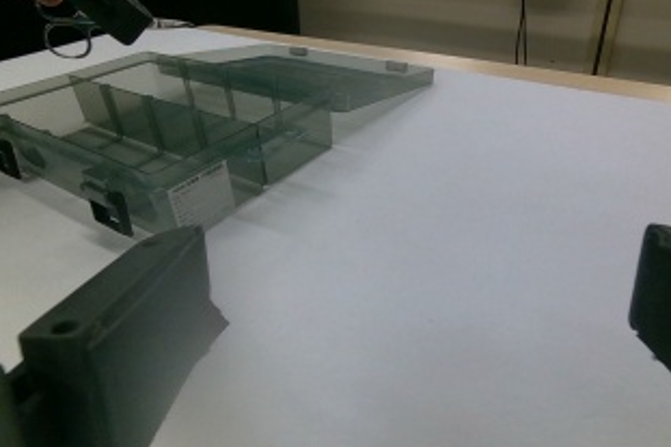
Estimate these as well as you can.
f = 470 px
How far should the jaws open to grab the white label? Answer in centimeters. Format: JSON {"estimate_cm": 3.1}
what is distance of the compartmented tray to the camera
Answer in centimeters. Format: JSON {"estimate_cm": 30.3}
